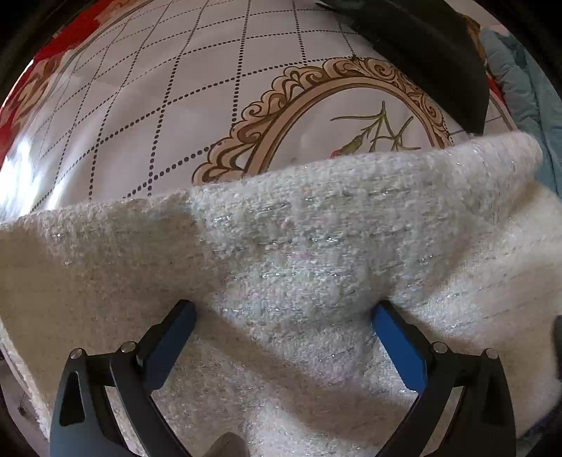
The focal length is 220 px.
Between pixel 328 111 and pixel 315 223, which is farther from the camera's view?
pixel 328 111

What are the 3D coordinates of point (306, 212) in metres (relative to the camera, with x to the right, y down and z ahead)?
(0.012, -0.012, 0.097)

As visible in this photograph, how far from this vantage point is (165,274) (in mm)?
100

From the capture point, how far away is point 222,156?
11.3 cm

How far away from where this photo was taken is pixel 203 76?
0.376ft

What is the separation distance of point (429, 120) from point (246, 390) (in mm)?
241

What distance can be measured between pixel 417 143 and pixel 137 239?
19.4cm

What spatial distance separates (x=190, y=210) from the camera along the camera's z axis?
9.8 centimetres

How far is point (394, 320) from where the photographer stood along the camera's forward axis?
0.08 m

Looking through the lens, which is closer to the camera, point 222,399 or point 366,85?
point 222,399

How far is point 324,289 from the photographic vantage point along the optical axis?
0.10 m

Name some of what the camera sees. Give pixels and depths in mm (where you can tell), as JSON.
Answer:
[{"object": "dark garment", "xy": [425, 46]}, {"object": "quilted bedspread", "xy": [148, 116], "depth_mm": 112}, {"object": "white tweed garment", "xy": [299, 267], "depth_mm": 99}, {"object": "ornate oval medallion", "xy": [351, 102], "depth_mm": 123}]

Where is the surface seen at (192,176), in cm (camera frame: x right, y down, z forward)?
(-4.9, -3.5, 11.0)

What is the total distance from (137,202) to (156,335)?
67mm

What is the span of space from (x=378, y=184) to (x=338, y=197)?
0.02 metres

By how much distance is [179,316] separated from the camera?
8.7 centimetres

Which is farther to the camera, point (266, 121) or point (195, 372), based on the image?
point (266, 121)

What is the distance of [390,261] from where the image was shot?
10.1cm
